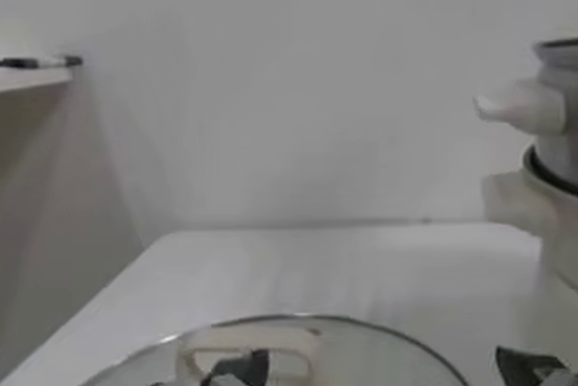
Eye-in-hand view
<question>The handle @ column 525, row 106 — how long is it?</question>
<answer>4.8 cm</answer>
